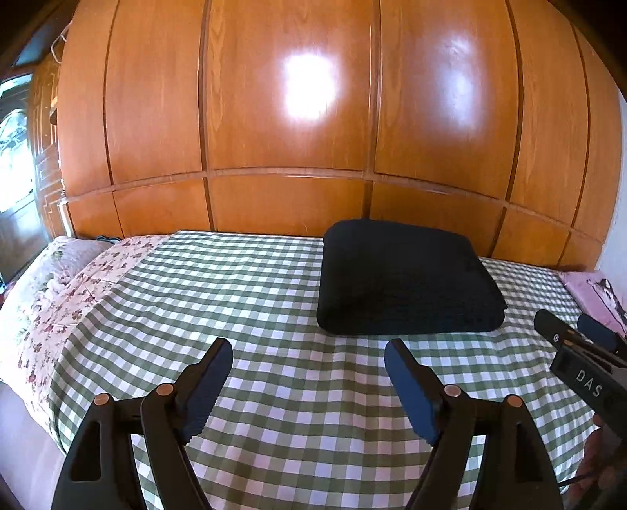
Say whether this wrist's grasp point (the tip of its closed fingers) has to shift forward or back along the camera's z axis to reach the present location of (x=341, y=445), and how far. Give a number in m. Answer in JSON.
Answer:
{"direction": "forward", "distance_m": 0.057}

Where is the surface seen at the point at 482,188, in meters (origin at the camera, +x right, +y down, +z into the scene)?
(0.430, -0.210, 0.465)

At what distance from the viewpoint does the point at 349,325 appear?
1.002 ft

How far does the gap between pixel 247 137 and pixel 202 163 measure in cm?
13.6

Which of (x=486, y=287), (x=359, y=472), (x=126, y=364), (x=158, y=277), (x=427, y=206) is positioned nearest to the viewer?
(x=359, y=472)

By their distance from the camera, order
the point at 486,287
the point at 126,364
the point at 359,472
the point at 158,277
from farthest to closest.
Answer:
1. the point at 158,277
2. the point at 486,287
3. the point at 126,364
4. the point at 359,472

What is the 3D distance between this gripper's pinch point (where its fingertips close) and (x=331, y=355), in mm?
173

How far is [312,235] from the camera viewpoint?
0.594 meters

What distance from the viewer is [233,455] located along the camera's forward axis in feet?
0.562

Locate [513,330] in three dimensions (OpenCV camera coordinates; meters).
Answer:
(0.347, 0.100, 0.294)

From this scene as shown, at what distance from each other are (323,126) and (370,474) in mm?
577

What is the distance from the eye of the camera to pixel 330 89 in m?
0.401

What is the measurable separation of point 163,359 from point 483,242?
757mm

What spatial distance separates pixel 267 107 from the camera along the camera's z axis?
1.424 ft

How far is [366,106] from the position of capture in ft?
1.359

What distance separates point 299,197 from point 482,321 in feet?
1.497

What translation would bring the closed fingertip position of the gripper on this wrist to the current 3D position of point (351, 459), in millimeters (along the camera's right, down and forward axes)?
(39, 140, 44)

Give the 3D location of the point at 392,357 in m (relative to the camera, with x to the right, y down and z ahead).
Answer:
(0.037, 0.038, 0.100)

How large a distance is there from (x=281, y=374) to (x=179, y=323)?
0.179 metres

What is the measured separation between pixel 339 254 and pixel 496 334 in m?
0.295

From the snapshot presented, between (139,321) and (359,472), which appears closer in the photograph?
(359,472)

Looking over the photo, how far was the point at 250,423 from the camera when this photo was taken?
205 mm

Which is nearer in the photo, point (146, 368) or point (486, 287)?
point (146, 368)

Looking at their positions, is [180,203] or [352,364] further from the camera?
[180,203]

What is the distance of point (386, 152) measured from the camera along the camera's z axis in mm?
466

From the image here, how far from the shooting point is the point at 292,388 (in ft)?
0.805

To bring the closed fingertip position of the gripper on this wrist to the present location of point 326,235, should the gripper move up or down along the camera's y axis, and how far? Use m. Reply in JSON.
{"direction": "up", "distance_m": 0.102}
